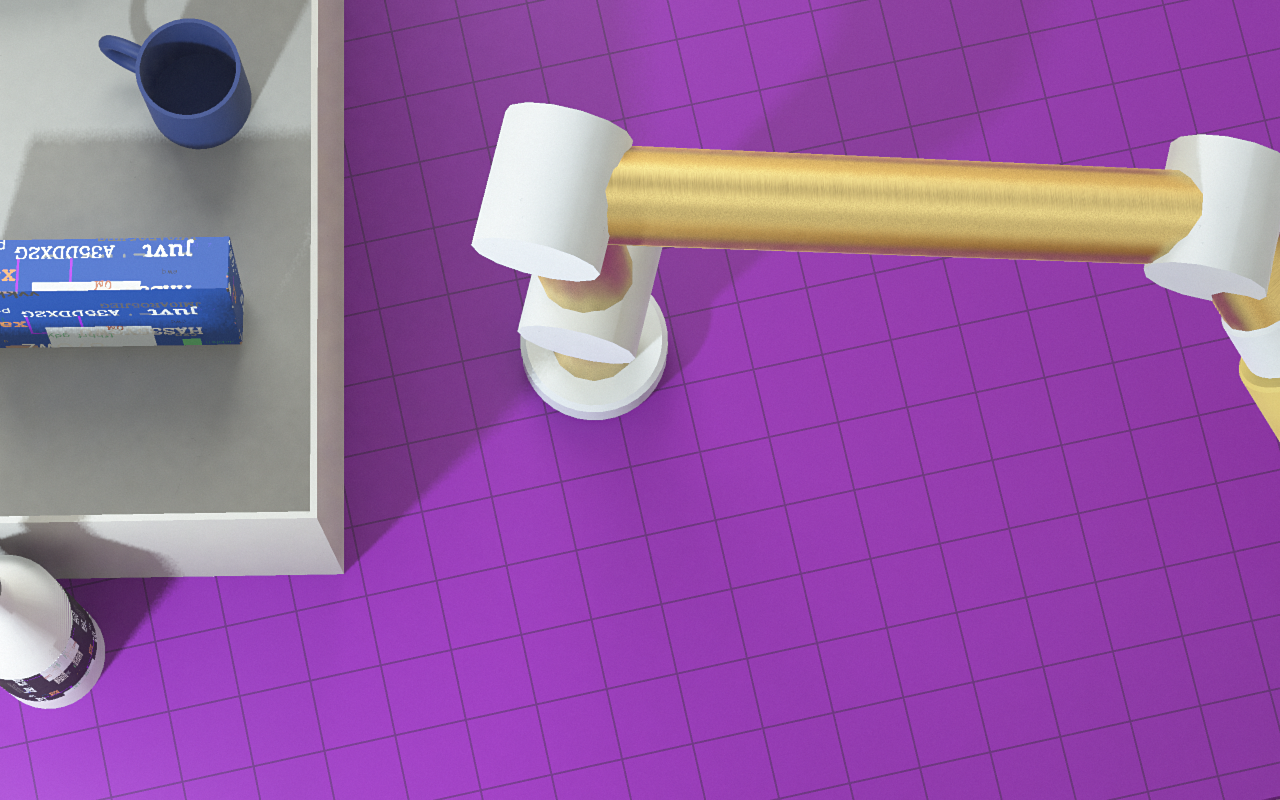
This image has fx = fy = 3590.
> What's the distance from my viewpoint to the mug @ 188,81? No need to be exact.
256 cm from the camera.
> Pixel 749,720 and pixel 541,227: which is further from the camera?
Farther: pixel 749,720
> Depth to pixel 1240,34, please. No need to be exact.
258 cm, roughly.
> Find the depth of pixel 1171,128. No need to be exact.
Maybe 256 cm.
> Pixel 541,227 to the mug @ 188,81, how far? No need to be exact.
Close to 55 cm.
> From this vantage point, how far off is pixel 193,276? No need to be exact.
It's about 243 cm away.
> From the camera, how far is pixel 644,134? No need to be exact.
Somewhere near 256 cm.
